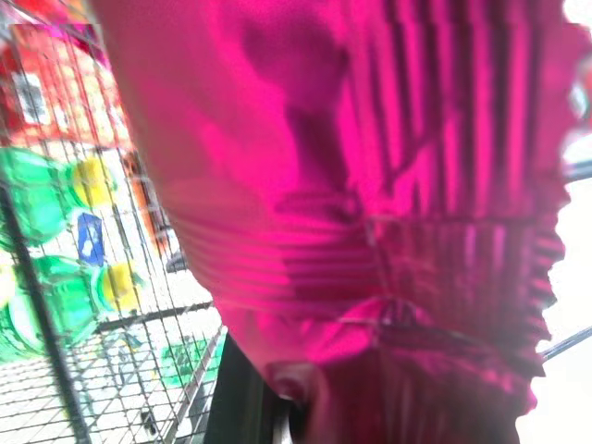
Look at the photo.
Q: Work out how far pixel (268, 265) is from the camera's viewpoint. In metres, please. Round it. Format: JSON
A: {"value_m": 0.06}
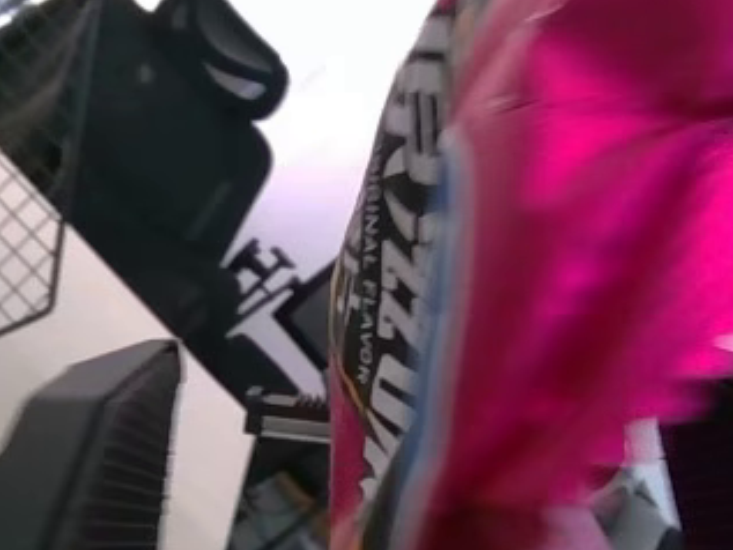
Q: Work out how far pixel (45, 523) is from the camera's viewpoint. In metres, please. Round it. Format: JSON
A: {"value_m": 0.07}
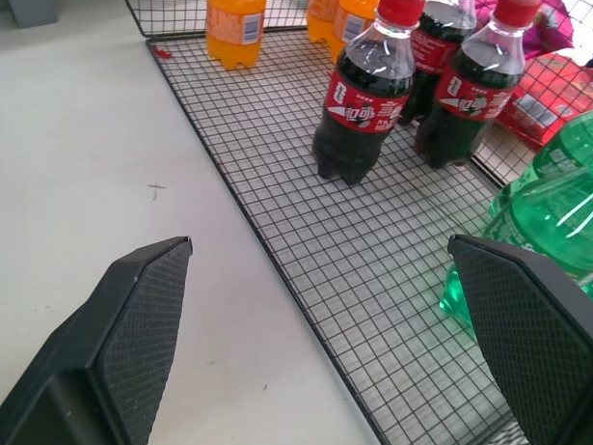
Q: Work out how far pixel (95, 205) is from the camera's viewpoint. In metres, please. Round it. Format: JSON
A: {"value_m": 0.29}
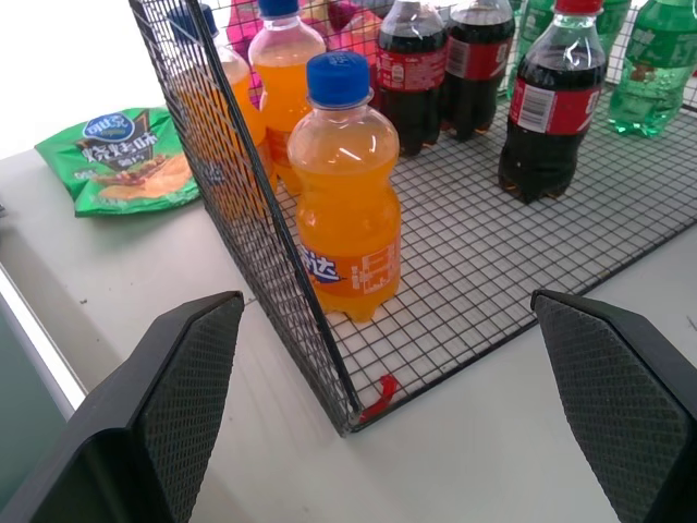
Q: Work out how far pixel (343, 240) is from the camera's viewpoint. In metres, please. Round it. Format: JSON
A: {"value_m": 0.24}
